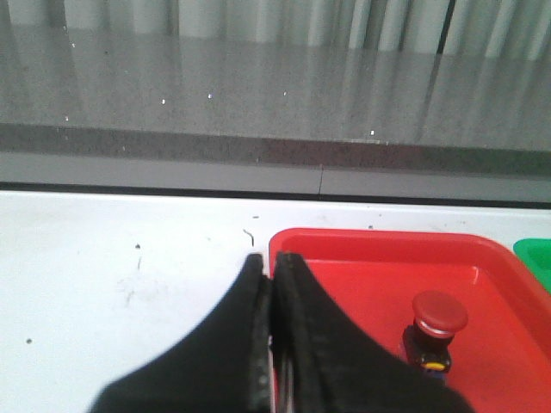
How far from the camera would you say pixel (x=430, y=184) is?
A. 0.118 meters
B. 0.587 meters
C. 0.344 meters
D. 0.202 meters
B. 0.587 meters
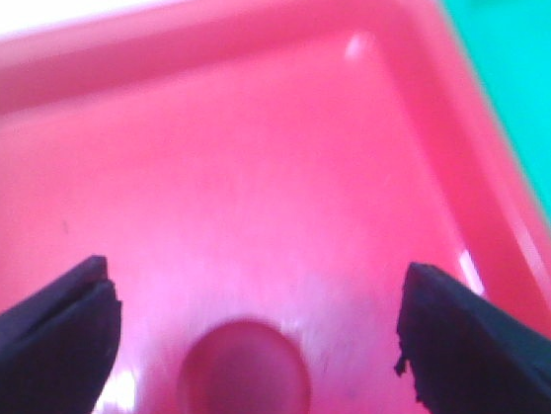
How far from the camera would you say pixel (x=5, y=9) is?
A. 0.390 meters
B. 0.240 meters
B. 0.240 meters
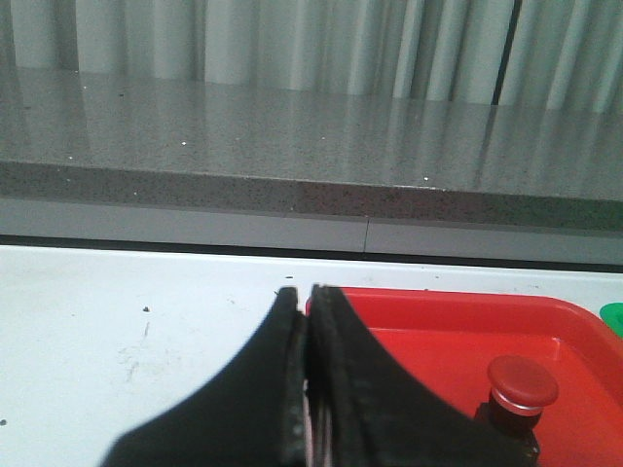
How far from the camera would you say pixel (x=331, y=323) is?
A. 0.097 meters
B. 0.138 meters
A. 0.097 meters
